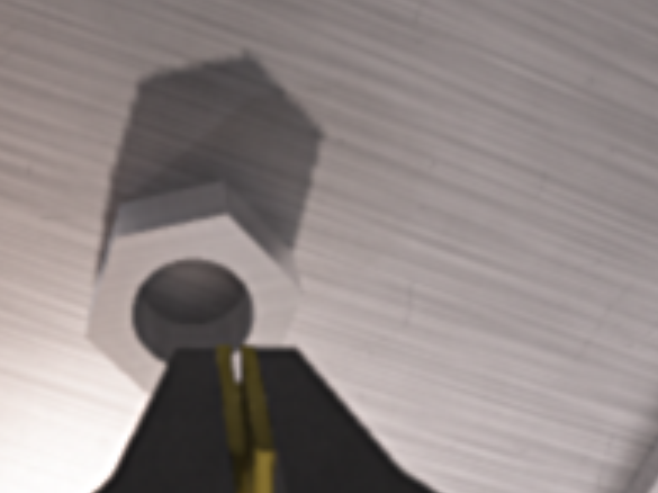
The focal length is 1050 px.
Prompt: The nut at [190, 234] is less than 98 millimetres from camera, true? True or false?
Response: False.

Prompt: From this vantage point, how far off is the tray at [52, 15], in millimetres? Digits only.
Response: 200

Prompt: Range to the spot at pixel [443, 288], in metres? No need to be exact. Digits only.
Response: 0.23

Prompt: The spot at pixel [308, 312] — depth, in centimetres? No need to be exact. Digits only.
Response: 23

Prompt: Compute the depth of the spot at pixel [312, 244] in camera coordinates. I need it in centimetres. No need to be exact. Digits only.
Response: 23

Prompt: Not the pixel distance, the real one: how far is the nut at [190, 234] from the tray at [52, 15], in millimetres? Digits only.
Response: 52

